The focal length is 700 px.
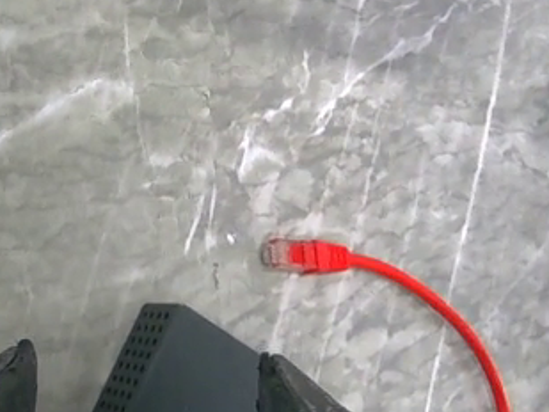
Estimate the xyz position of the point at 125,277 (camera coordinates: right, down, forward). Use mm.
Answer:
(-54, 26, 247)

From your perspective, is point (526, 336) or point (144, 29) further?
point (526, 336)

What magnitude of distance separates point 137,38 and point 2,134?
2.62 inches

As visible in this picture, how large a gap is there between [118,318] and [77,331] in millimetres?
17

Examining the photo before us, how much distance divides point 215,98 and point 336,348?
0.121 meters

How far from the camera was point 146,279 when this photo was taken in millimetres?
252

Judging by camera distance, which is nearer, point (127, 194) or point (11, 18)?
point (11, 18)

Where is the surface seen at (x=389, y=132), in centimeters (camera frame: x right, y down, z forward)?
(5.4, -3.4, 35.0)

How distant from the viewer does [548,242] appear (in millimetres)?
431

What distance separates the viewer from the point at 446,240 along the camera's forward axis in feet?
1.212

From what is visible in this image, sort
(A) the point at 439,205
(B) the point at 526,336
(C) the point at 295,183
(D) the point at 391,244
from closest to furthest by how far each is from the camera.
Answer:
1. (C) the point at 295,183
2. (D) the point at 391,244
3. (A) the point at 439,205
4. (B) the point at 526,336

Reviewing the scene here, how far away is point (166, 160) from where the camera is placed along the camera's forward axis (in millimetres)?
264

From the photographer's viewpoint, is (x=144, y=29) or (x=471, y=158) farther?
(x=471, y=158)

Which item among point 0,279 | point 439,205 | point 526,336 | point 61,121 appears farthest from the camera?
point 526,336

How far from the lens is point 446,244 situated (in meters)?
0.369

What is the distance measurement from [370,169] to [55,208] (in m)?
0.159

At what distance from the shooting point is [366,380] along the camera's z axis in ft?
1.056

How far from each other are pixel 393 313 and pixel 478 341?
5.7cm

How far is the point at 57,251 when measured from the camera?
0.757 ft

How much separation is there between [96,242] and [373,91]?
0.164m

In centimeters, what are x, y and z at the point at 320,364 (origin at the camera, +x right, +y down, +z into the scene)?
(2.0, 7.0, 30.5)

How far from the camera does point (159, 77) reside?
0.266 metres

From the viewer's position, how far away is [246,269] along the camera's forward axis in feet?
0.931
